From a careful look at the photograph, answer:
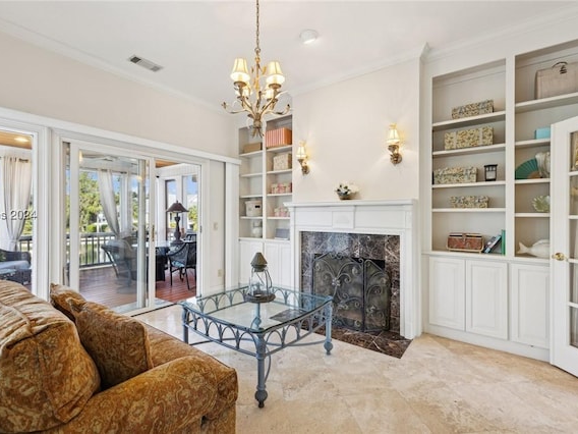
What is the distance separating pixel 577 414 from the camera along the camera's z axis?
77.3 inches

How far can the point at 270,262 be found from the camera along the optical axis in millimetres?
4429

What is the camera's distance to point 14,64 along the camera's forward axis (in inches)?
107

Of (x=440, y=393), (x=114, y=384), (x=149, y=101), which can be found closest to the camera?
(x=114, y=384)

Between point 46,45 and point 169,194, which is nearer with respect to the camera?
point 46,45

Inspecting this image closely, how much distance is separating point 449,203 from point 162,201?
20.5ft

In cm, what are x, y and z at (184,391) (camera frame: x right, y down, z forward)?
(-41, 69, 119)

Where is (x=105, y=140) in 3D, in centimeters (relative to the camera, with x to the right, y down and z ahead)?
(-207, -86, 338)

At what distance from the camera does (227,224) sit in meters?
4.77

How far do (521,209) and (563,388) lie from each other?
5.07 ft

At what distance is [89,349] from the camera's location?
4.01 feet

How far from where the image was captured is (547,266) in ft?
8.67

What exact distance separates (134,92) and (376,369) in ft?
12.9

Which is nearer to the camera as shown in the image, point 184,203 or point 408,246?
point 408,246

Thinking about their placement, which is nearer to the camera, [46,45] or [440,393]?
[440,393]

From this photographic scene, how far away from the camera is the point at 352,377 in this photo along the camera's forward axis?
7.74ft

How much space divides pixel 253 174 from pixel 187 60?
188 centimetres

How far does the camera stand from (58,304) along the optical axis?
5.20 ft

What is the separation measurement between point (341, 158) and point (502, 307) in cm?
220

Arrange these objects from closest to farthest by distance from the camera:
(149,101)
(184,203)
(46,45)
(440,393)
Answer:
(440,393) < (46,45) < (149,101) < (184,203)

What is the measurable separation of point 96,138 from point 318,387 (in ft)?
10.9

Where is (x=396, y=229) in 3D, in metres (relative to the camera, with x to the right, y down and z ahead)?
(1.11, 0.13, 3.19)

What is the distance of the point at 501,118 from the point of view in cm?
303
